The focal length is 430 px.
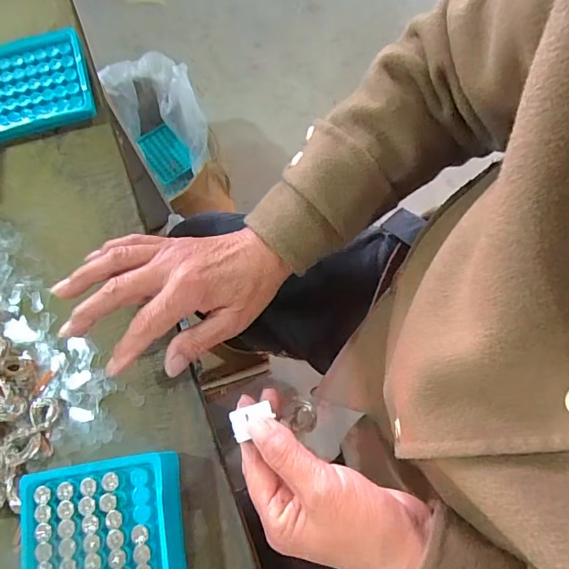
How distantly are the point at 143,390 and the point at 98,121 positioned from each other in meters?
0.252

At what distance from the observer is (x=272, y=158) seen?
3.904 feet

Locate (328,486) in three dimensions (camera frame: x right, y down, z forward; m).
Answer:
(0.024, 0.111, 0.227)

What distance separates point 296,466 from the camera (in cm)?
23.6

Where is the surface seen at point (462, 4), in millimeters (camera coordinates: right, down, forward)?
(111, -173, 279)

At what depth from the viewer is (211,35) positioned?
132.6 centimetres

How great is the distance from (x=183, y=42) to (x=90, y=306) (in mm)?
1270

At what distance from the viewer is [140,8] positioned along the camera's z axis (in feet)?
4.359

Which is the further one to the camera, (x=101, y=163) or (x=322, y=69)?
(x=322, y=69)

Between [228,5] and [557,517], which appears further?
[228,5]

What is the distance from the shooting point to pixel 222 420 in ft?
3.241

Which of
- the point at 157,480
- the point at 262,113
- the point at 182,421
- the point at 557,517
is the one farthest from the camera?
the point at 262,113

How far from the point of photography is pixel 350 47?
4.488 ft

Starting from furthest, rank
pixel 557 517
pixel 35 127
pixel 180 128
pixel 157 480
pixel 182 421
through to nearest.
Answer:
pixel 180 128
pixel 35 127
pixel 182 421
pixel 157 480
pixel 557 517

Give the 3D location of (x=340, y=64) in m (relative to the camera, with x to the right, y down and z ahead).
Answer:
(0.169, -0.657, 1.344)

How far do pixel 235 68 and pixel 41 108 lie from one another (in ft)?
3.339

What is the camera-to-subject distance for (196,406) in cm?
32.7

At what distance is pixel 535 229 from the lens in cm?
17.9

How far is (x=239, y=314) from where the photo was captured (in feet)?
1.011

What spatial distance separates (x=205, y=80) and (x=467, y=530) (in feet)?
4.332

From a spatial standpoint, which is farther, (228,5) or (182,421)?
(228,5)

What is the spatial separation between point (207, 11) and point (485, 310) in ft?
4.805

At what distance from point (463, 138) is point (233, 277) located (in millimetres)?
203
